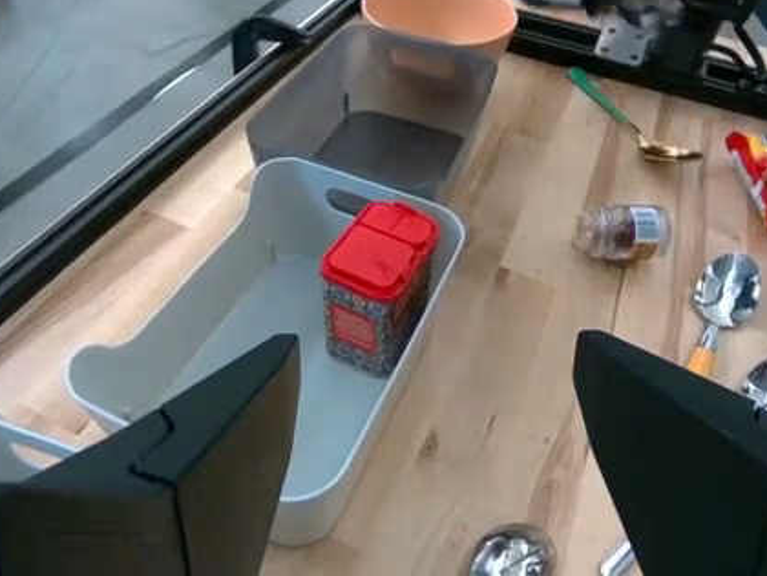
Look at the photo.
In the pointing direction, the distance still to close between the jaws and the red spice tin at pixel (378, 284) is 7 inches.
